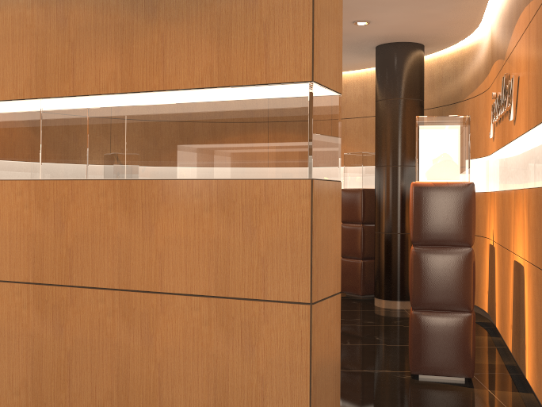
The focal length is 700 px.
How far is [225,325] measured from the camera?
3063 millimetres

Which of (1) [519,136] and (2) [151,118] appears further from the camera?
(1) [519,136]

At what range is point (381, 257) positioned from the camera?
349 inches

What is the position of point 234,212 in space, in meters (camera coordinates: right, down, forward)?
(-0.16, 0.04, 3.04)

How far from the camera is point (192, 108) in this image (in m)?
3.13

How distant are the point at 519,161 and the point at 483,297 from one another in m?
3.04

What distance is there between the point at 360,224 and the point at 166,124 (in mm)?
6754

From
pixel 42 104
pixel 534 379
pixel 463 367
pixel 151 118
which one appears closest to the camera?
pixel 151 118

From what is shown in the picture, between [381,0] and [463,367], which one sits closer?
[463,367]

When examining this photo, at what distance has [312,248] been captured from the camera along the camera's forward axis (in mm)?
2919

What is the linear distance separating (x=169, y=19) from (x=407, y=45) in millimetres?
6069

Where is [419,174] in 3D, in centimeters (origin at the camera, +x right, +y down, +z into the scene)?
(114, -23, 540)

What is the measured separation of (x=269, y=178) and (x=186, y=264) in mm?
554

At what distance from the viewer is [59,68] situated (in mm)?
3406

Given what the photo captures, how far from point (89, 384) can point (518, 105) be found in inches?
152

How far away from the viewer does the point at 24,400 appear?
11.5 ft

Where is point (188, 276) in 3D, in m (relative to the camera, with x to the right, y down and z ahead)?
(-0.37, 0.32, 3.13)

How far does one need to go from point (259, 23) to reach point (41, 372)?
6.51 ft

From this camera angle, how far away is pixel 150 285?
3.21m

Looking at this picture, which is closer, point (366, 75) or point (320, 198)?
point (320, 198)

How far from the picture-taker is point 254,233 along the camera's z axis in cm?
301

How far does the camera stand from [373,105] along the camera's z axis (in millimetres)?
10593

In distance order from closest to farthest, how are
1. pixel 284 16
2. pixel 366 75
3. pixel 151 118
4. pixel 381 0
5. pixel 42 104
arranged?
pixel 284 16
pixel 151 118
pixel 42 104
pixel 381 0
pixel 366 75
